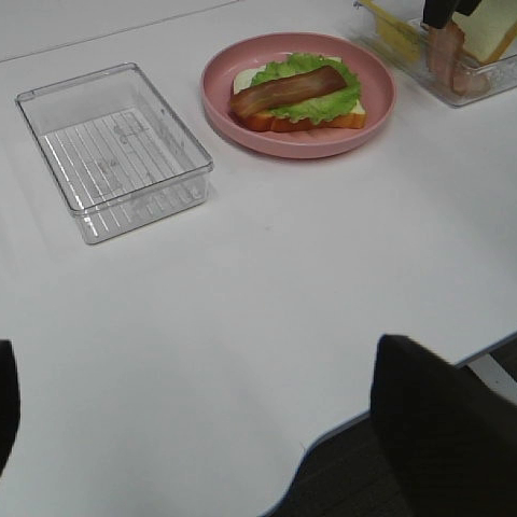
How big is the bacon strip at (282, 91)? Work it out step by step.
Physical size ≈ 12.1 cm
Edge pixels: (230, 107), (341, 75)
Apparent size = √((341 - 230)² + (107 - 75)²) = 116 px
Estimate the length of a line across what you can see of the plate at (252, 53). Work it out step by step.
Physical size ≈ 20.4 cm
Edge pixels: (201, 95), (395, 95)
Apparent size = 395 - 201 = 194 px
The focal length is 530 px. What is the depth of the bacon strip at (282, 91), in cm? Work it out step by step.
Depth = focal length × physical size / apparent size = 530 × 12.1 / 116 = 55.3 cm
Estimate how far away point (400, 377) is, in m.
0.107
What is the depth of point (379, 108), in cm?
56.4
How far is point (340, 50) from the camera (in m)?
0.629
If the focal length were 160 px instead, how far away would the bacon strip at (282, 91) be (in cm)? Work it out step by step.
Depth = focal length × physical size / apparent size = 160 × 12.1 / 116 = 16.7 cm
